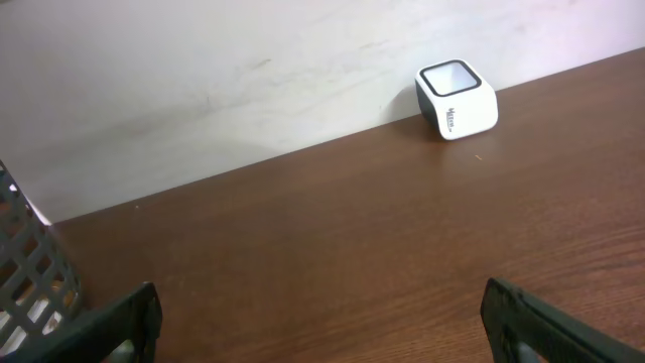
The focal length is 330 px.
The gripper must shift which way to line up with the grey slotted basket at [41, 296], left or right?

left

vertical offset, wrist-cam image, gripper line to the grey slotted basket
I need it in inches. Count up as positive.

-6

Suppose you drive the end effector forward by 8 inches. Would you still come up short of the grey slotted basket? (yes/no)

No.

